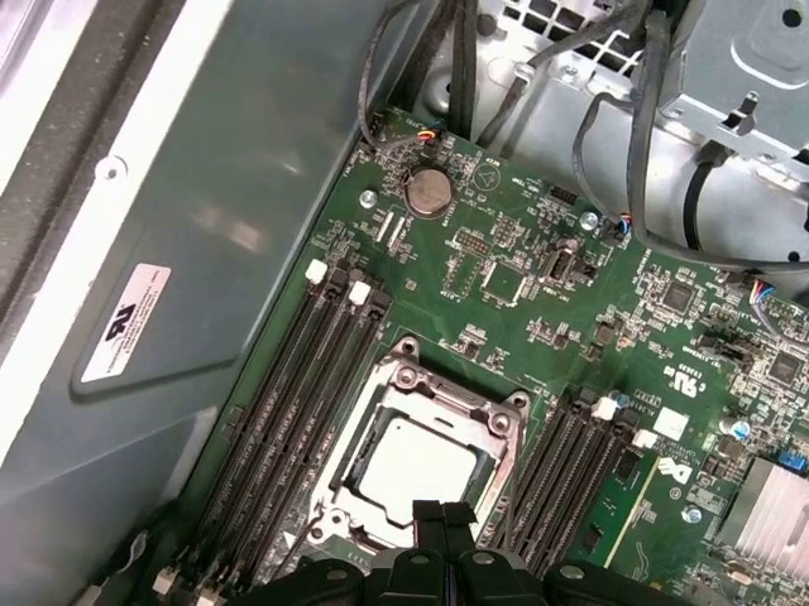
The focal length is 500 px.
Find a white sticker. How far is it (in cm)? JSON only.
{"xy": [114, 352], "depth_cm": 11.9}
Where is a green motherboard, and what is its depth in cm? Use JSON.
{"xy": [521, 296], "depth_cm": 22.7}
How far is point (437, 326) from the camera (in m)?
0.227
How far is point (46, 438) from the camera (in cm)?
10.8
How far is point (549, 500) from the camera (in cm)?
22.1
